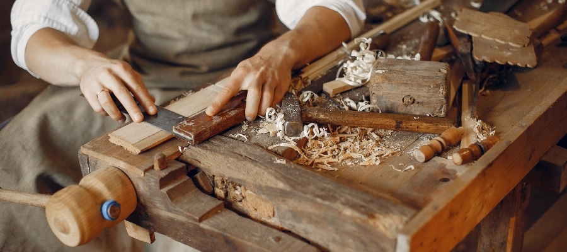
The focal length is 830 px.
Where along the depth axis is the wooden tool located at (377, 120), counting from the camera?
A) 239 cm
B) 133 cm
Answer: B)
the wood block located at (411, 87) further than 300 cm from cam
A) No
B) Yes
Answer: A)
Which has more distance from the camera: point (504, 40) or point (280, 198)?
A) point (504, 40)
B) point (280, 198)
Answer: A)
Calculate the distance from the wooden plank located at (155, 135) to the wooden tool located at (377, 120).
A) 19 cm
B) 36 cm
Answer: B)
The wooden plank located at (155, 135) is how far from the camera?
A) 63 cm
B) 586 cm
C) 279 cm
D) 133 cm
Answer: D)
how far the wood block located at (411, 87) from point (280, 198)
A) 31 cm
B) 60 cm
Answer: A)
Does the gap between the lens and point (229, 165) exceed 56 cm?
A) No
B) Yes
Answer: B)
Tell me the distance from the viewpoint to point (512, 140).
A) 281 cm
B) 127 cm
C) 189 cm
D) 85 cm
Answer: B)
